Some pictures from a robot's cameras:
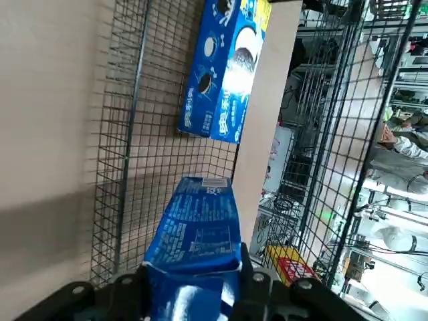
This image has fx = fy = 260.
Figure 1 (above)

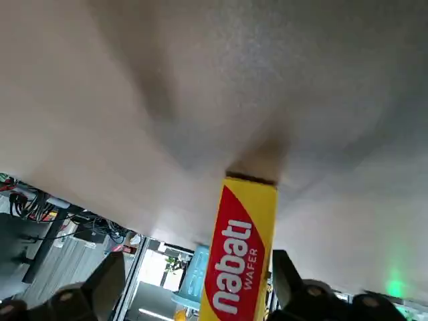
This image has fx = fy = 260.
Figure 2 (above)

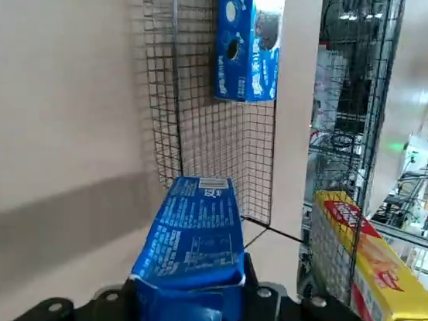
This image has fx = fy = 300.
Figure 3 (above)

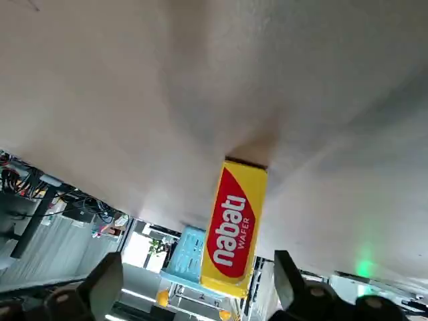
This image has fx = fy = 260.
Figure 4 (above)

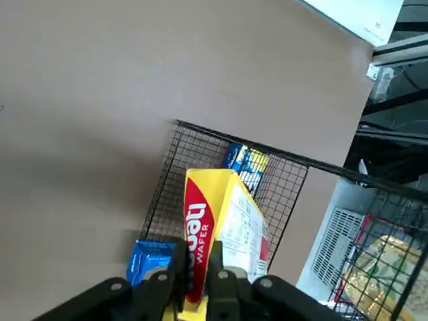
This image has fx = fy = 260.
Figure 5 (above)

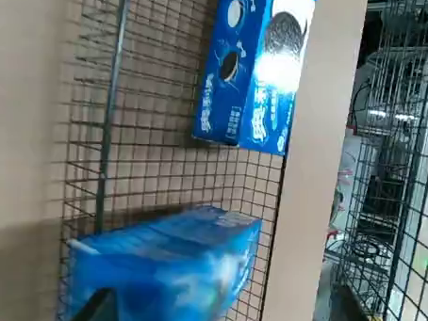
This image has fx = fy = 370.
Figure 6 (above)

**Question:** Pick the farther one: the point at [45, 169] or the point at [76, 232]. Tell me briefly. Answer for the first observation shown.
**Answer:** The point at [76, 232] is the farther one.

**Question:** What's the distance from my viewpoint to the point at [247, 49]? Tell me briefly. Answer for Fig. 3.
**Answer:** It's 0.336 m away.

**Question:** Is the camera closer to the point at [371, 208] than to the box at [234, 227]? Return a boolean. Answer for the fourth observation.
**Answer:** False

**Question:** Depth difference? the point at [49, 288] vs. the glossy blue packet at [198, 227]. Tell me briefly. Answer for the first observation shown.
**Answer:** About 0.084 m further away.

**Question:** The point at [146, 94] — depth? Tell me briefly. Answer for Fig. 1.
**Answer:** Maybe 0.276 m.

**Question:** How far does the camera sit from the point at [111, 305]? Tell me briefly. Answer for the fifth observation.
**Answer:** About 0.096 m.

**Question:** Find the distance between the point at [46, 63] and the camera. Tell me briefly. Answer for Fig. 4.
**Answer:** Approximately 0.151 m.

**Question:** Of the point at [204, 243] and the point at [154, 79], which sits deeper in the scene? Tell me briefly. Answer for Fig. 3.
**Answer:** The point at [154, 79] is the farther one.

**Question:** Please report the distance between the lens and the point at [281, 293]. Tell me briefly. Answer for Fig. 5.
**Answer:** It's 0.096 m away.

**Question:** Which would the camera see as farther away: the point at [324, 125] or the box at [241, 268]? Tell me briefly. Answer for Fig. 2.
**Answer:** Farther: the box at [241, 268]

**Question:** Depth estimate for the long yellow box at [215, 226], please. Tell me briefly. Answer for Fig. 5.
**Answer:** It's about 0.153 m away.

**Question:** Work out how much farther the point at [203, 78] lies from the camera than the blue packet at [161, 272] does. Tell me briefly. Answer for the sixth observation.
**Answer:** That's about 0.124 m.

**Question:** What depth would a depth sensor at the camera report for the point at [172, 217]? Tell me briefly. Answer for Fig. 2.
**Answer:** 0.434 m, roughly.

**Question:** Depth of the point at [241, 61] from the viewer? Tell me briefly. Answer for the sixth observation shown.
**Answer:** Looks like 0.270 m.

